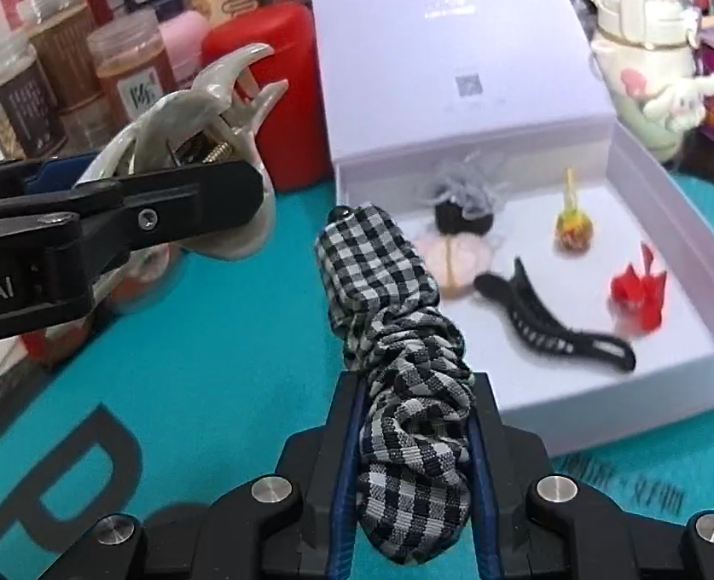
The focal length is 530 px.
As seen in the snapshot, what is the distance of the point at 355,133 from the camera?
37.5 centimetres

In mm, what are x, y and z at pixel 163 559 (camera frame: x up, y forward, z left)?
(-42, 71, 31)

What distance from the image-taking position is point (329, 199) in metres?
0.444

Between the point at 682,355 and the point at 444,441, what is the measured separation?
0.796 feet

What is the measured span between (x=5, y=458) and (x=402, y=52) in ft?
1.428

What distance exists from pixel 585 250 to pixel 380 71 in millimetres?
206

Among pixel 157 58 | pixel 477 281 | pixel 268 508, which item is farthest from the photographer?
pixel 157 58

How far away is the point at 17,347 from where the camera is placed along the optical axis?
0.390 metres

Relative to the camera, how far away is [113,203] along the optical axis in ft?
0.354

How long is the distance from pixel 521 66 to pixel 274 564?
1.281 feet

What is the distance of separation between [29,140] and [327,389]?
296mm

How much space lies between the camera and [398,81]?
378 mm

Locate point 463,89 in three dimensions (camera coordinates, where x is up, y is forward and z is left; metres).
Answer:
(0.151, 0.369, -0.079)

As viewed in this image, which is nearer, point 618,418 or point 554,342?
point 618,418

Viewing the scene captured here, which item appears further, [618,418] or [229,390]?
[229,390]

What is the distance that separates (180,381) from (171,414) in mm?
25

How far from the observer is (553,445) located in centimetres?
24.2

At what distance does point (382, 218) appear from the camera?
139mm

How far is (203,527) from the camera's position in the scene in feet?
0.241

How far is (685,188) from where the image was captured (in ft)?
1.171

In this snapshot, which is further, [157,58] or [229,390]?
[157,58]

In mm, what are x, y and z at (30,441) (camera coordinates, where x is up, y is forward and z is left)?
(-113, 318, 239)

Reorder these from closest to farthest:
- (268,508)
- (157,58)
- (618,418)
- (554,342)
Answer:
(268,508), (618,418), (554,342), (157,58)
